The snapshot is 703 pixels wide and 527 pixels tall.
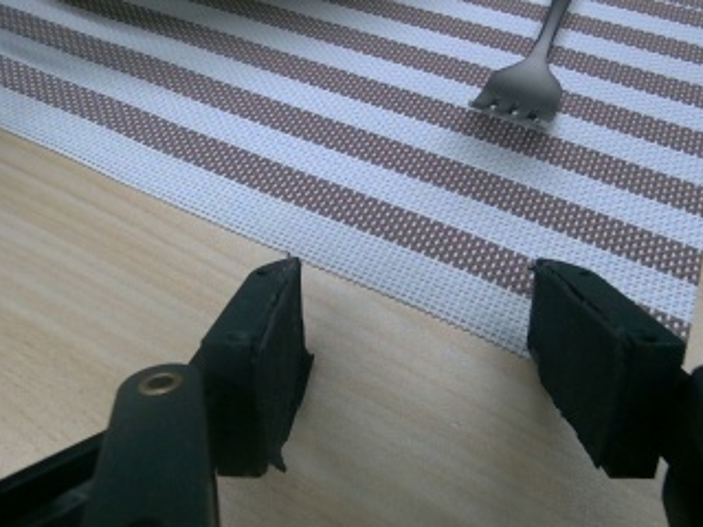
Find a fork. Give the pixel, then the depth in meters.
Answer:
[519,91], 0.147 meters

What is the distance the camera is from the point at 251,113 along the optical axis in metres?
0.152

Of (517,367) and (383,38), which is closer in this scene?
(517,367)

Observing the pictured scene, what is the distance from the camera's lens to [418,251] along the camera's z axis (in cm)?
12.3

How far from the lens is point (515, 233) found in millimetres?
124

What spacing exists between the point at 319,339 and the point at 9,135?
0.397ft

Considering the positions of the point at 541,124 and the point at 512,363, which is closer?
the point at 512,363

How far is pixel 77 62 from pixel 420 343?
0.154 m

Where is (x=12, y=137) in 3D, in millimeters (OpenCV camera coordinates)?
(-105, -39, 152)

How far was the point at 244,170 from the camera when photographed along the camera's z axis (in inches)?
5.51

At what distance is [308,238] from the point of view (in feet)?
0.415

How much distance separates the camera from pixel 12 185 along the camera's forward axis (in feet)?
0.464

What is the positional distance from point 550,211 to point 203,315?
9.4 cm

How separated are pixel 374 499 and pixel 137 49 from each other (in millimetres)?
166

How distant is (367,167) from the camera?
138mm

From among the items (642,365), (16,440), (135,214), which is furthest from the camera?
(135,214)

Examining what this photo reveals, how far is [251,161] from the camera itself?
0.464 feet

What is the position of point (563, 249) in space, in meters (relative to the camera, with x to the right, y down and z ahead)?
(0.055, -0.004, 0.121)
